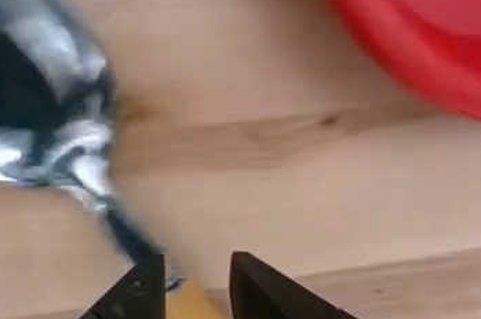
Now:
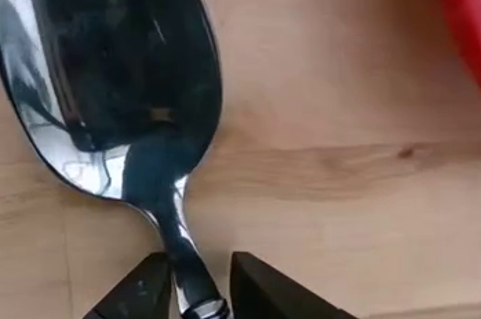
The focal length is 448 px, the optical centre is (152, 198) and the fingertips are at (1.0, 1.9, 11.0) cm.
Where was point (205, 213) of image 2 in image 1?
[140, 185]
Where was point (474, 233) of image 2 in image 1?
[407, 192]
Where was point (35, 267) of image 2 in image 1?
out of view
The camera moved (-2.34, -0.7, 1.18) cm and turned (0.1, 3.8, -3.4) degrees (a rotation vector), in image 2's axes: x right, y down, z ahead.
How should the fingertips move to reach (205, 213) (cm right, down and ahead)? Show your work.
In image 1: (140, 185)
Lens distortion: small
Without the rotation = (140, 185) rotated by (-0.1, -3.8, 3.4) degrees = (111, 184)
Parallax in x = 111 - 205 = -94 px
Pixels from centre = 111 - 152 = -41 px
Depth = (focal length × move right - pixels from centre × move ahead) / parallax = (448 × (-2.34) - (-41) × 1.18) / (-94) = (-1048.32 - (-48.38)) / (-94) = -999.94 / (-94) = 10.6 cm
Right of the camera = (x - centre x) × depth / focal length = (205 - 152) × 10.6 / 448 = 1.3 cm
Down from the camera = (y - centre y) × depth / focal length = (213 - 198) × 10.6 / 448 = 0.4 cm
Offset = (right, down, depth) - fingertips = (1.3, 0.4, 10.6) - (1.0, 1.9, 11.0) = (0.3, -1.5, -0.4) cm
Between the fingers? maybe
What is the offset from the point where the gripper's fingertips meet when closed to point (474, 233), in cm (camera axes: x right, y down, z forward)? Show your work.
In image 1: (407, 192)
Lens distortion: small
Without the rotation = (407, 192) rotated by (-0.1, -3.8, 3.4) degrees = (369, 207)
Parallax in x = 369 - 474 = -105 px
Pixels from centre = 369 - 152 = 217 px
Depth = (focal length × move right - pixels from centre × move ahead) / parallax = (448 × (-2.34) - 217 × 1.18) / (-105) = (-1048.32 - 256.06) / (-105) = -1304.38 / (-105) = 12.4 cm
Right of the camera = (x - centre x) × depth / focal length = (474 - 152) × 12.4 / 448 = 8.9 cm
Down from the camera = (y - centre y) × depth / focal length = (233 - 198) × 12.4 / 448 = 1.0 cm
Offset = (right, down, depth) - fingertips = (8.9, 1.0, 12.4) - (1.0, 1.9, 11.0) = (7.9, -0.9, 1.4) cm
Between the fingers? no
